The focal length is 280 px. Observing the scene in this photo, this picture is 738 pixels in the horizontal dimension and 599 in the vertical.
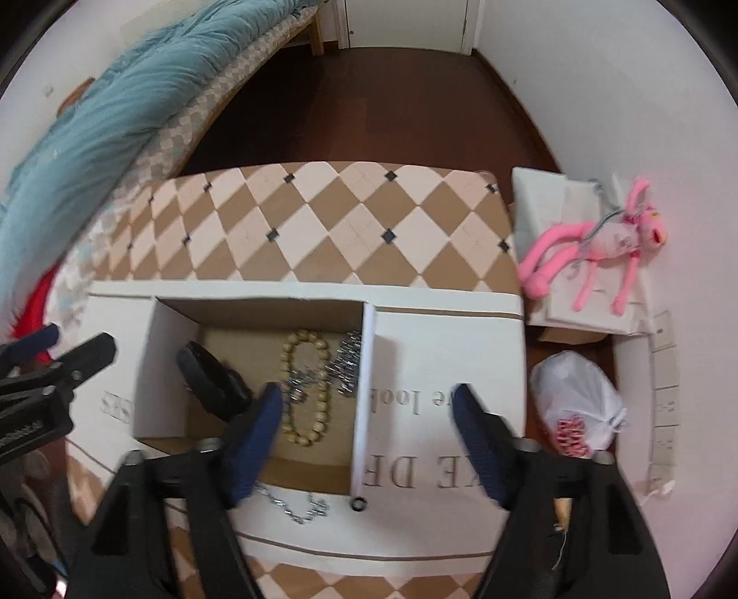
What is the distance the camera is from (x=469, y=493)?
7.65 inches

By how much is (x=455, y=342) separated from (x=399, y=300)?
6.2cm

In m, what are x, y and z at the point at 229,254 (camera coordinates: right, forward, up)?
(-0.147, 0.277, 0.063)

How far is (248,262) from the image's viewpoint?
0.892 feet

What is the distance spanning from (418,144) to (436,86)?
594mm

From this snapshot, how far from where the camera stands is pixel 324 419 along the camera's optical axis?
21.4 centimetres

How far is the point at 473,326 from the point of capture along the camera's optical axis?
0.241m

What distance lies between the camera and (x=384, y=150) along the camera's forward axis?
3.052 feet

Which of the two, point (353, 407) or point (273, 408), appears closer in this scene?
point (273, 408)

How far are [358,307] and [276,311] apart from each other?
6.2 centimetres

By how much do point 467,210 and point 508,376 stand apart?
0.177 m

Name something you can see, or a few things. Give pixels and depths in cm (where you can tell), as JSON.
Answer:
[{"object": "bed", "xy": [115, 115]}, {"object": "silver chain", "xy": [300, 520]}, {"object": "bead bracelet", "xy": [306, 392]}, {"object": "black band", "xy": [207, 377]}, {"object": "small black ring", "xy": [359, 503]}, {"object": "chequered worktop", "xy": [322, 221], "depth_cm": 28.3}]

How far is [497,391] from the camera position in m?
0.222

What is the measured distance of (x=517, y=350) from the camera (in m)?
0.232

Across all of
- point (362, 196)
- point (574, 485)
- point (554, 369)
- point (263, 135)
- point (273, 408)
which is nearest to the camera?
point (574, 485)

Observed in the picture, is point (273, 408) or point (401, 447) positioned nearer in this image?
point (273, 408)

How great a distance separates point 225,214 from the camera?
0.295m

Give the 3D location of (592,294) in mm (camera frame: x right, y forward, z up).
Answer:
(515, 501, 43)
